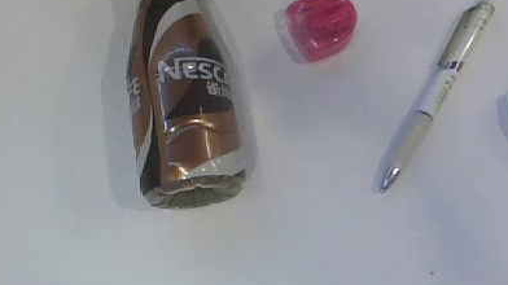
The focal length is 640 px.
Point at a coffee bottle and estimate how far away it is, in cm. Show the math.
Position in the image: (187, 130)
Endpoints: (127, 71), (222, 58)
Span in the image = √((222 − 127)² + (71 − 58)²) = 96 px
Real span ≈ 5.3 cm
Depth = focal length × real span / span in the image = 640 × 5.3 / 96 = 35.3 cm
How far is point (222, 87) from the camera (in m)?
0.347
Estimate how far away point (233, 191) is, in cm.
36.3
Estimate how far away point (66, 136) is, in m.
0.386
